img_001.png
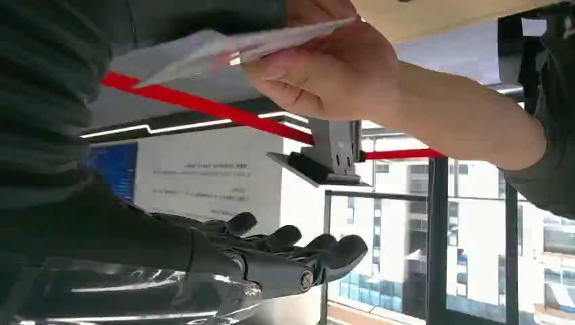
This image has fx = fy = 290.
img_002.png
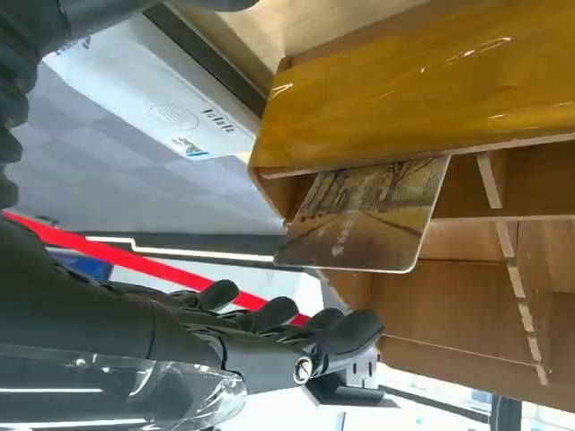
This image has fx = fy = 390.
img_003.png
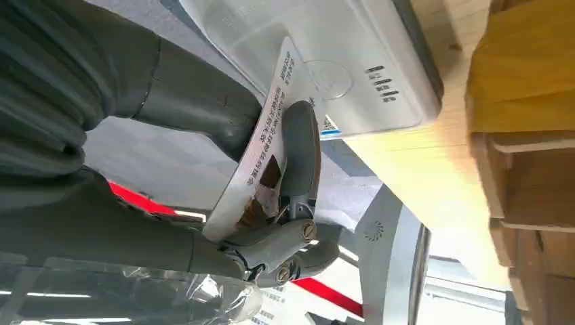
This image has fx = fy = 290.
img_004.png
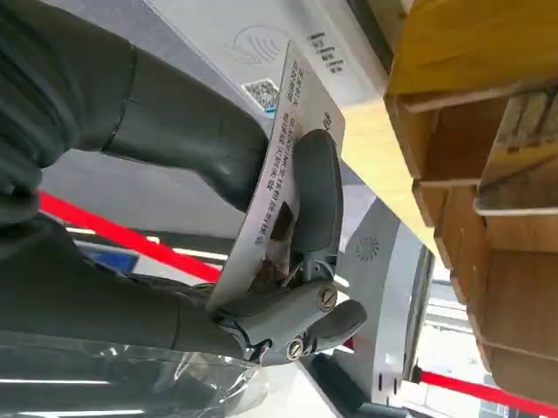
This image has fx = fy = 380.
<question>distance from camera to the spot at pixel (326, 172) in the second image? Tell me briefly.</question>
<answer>Roughly 0.16 m.</answer>
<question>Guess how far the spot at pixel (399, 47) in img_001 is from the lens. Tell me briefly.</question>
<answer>Around 2.12 m.</answer>
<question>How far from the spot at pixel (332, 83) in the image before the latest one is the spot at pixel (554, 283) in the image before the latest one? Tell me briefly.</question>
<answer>Straight line: 0.16 m.</answer>
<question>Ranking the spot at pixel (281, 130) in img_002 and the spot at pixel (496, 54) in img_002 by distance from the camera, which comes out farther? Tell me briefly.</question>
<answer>My answer is the spot at pixel (281, 130) in img_002.</answer>
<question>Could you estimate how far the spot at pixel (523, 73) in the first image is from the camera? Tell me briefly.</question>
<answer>I'd estimate 0.89 m.</answer>
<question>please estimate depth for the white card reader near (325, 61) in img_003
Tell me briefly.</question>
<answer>Somewhere near 0.13 m.</answer>
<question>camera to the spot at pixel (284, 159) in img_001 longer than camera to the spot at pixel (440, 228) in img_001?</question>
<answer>no</answer>
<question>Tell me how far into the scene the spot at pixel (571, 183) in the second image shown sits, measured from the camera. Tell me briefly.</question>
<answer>About 0.13 m.</answer>
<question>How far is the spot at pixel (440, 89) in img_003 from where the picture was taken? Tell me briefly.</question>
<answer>It's roughly 0.14 m from the lens.</answer>
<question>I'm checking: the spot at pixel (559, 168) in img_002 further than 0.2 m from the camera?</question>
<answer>no</answer>
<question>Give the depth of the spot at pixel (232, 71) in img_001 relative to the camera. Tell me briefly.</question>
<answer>About 2.73 m.</answer>
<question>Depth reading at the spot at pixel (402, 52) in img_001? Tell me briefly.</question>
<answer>Close to 2.20 m.</answer>
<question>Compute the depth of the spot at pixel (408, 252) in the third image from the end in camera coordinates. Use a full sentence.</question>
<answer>The spot at pixel (408, 252) in the third image from the end sits about 0.11 m away.</answer>
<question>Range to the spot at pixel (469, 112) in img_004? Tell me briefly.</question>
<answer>0.14 m or so.</answer>
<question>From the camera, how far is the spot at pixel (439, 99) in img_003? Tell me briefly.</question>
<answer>Estimated at 0.14 m.</answer>
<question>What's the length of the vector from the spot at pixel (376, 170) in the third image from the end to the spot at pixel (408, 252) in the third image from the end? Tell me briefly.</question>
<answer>About 0.04 m apart.</answer>
